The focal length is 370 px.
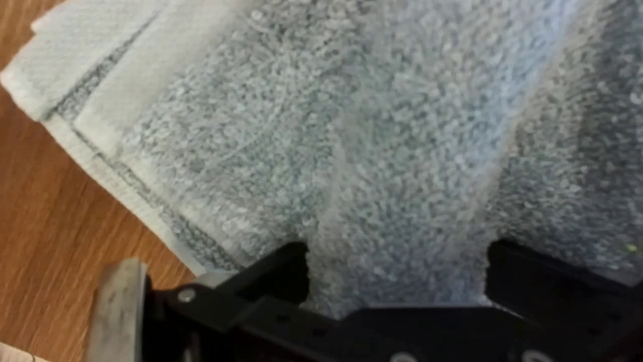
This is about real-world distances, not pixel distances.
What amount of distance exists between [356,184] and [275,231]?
33mm

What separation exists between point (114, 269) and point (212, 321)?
0.04 metres

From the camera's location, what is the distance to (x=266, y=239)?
0.13m

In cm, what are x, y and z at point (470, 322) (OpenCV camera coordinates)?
(3.5, 3.3, 8.7)

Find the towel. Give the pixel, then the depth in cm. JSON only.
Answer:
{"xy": [281, 110], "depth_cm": 11.7}

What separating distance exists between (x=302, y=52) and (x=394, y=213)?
58 millimetres

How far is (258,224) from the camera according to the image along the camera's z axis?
0.421 ft

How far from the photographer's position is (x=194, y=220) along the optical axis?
4.99 inches

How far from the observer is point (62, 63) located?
0.372ft

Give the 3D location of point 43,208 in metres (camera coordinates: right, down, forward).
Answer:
(-0.098, 0.009, 0.130)

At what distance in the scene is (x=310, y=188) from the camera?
0.415 ft

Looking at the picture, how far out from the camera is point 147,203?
0.415 ft

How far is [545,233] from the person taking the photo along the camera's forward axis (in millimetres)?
121

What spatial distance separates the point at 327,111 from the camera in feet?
0.39

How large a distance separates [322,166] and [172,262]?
6.7 cm
